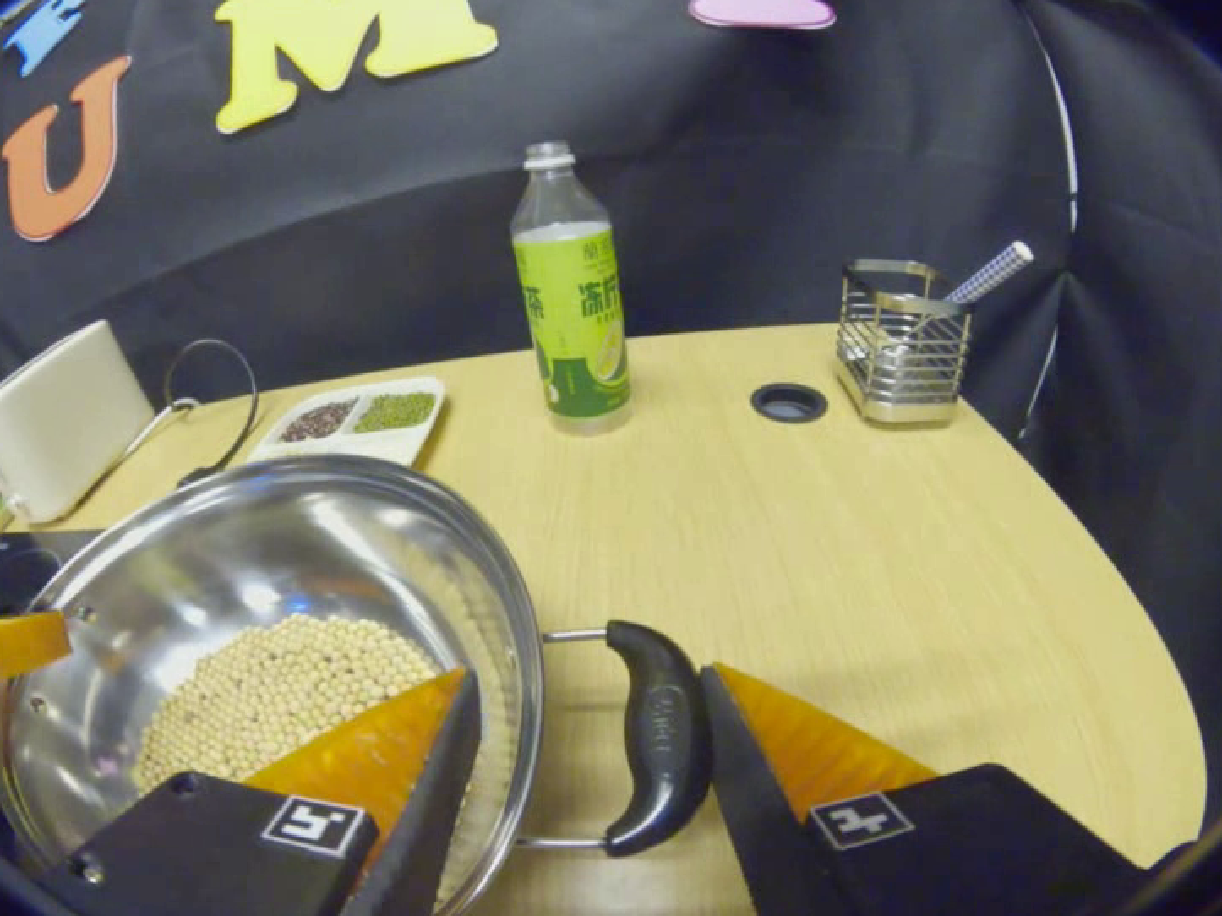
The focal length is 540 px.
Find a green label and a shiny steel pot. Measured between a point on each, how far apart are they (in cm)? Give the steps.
Green label: at (567, 267), depth ≈ 29.6 cm
Shiny steel pot: at (305, 534), depth ≈ 23.4 cm
Difference in the image plane ≈ 20.8 cm
Depth difference = 29.6 - 23.4 = 6.2 cm
Total distance = √(difference in the image plane² + depth difference²) = √(20.8² + 6.2²) = 21.7 cm
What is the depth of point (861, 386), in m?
0.339
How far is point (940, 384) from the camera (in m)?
0.302
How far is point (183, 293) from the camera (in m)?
0.546
